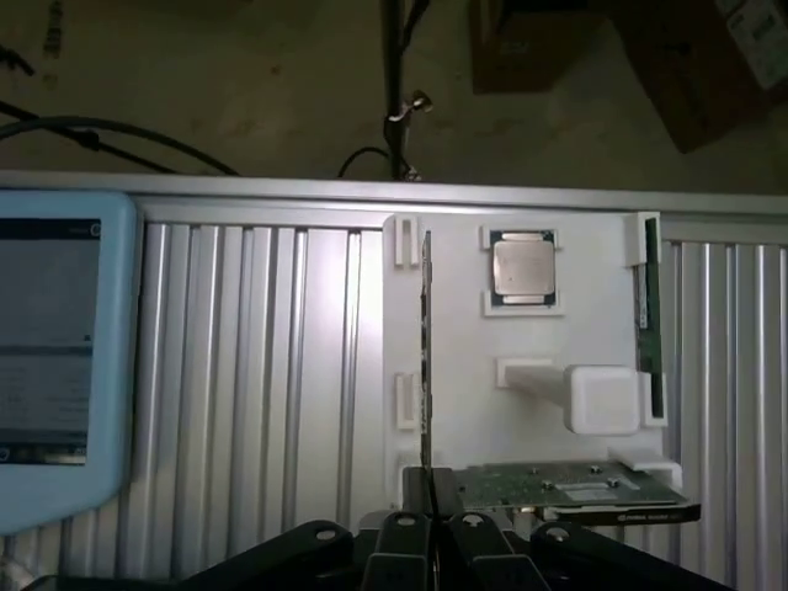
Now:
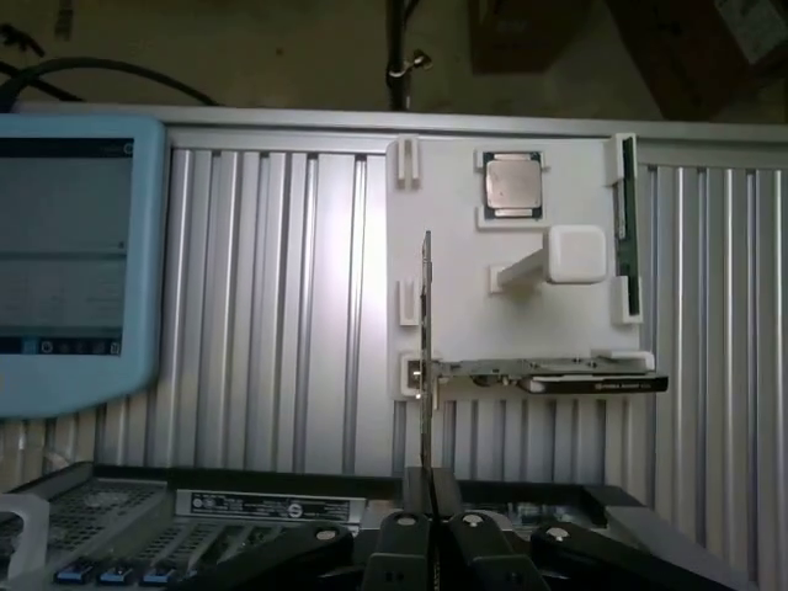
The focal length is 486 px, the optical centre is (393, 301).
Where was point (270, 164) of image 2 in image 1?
[254, 239]
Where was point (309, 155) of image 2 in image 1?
[298, 229]
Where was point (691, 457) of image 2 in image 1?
[720, 568]
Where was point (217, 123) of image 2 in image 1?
[196, 194]
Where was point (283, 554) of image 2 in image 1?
on the gripper
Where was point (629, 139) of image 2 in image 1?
[652, 219]
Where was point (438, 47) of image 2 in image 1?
[438, 63]
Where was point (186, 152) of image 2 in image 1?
[162, 226]
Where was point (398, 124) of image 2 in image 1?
[395, 196]
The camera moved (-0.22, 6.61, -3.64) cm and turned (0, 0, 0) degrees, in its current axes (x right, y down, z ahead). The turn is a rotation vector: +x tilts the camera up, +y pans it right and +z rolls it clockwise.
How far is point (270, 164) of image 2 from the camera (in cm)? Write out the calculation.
Same point in image 1: (254, 239)
Lens distortion: small
With the camera's turn undone = (254, 239) rotated by (0, 0, 0) degrees = (254, 239)
Disparity in y = 239 - 164 = 75 px
Pixels from centre = 239 - 301 = -62 px
Depth = (focal length * move down - pixels from centre * move ahead) / disparity = (486 * 6.61 - (-62) * (-3.64)) / 75 = (3212.46 - 225.68) / 75 = 2986.78 / 75 = 39.8 cm
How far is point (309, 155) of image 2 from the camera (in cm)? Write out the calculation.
Same point in image 1: (298, 229)
Lens distortion: small
With the camera's turn undone = (298, 229) rotated by (0, 0, 0) degrees = (298, 229)
Disparity in y = 229 - 155 = 74 px
Pixels from centre = 229 - 301 = -72 px
Depth = (focal length * move down - pixels from centre * move ahead) / disparity = (486 * 6.61 - (-72) * (-3.64)) / 74 = (3212.46 - 262.08) / 74 = 2950.38 / 74 = 39.9 cm
